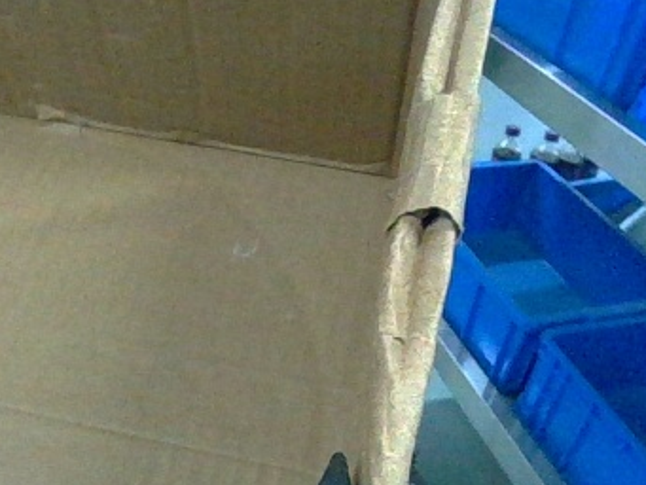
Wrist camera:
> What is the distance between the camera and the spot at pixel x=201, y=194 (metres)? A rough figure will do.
Estimated at 0.35 metres.
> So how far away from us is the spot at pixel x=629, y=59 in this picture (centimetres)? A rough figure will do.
94 centimetres, roughly.
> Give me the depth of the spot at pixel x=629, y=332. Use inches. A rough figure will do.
Roughly 47 inches from the viewpoint.
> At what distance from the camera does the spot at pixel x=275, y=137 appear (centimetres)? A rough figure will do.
35 centimetres.
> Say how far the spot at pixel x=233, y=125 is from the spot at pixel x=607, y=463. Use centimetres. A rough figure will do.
Looks like 86 centimetres.
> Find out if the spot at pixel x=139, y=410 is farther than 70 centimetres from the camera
No.
